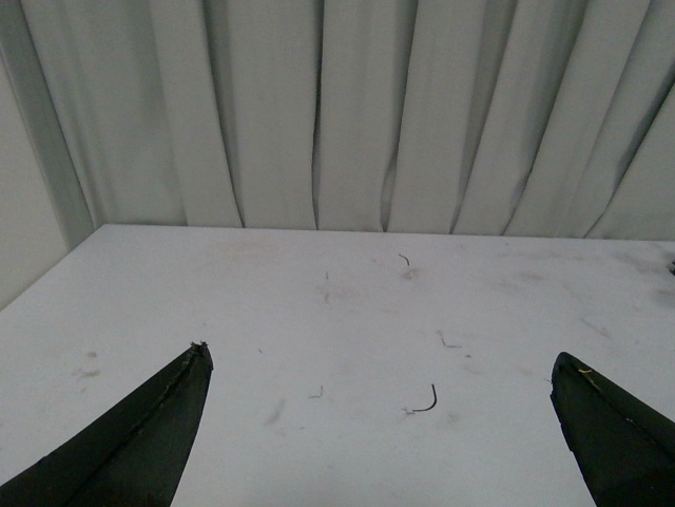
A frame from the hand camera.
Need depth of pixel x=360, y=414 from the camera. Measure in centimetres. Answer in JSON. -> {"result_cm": 39.9}
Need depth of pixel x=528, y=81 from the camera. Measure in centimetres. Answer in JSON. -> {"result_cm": 55.9}
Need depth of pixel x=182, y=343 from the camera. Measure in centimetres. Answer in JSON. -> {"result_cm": 48.0}
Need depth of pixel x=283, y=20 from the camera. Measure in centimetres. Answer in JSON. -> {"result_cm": 51.7}
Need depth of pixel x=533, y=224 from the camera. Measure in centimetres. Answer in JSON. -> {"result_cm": 69.2}
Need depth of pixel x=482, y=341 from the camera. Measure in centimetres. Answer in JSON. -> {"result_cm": 49.2}
